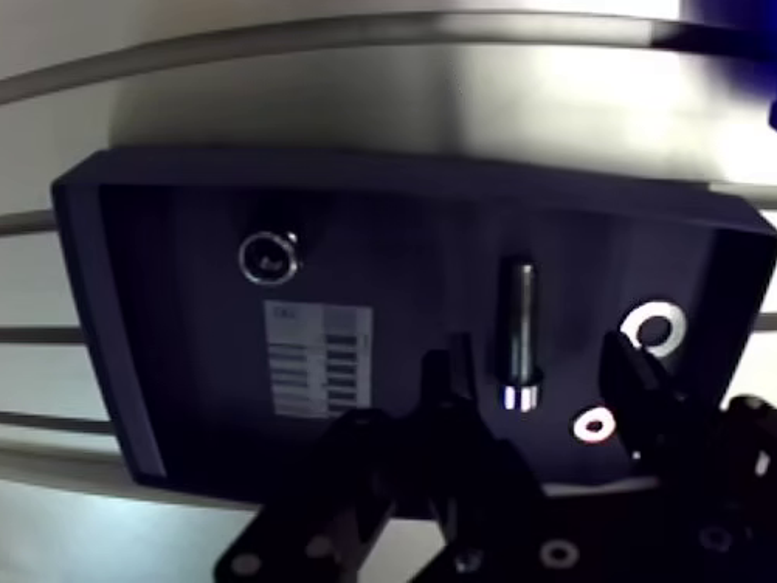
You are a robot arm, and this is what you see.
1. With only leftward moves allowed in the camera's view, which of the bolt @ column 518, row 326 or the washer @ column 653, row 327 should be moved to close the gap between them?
the washer
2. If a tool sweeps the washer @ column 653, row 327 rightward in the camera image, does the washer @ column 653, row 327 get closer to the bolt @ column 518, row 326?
no
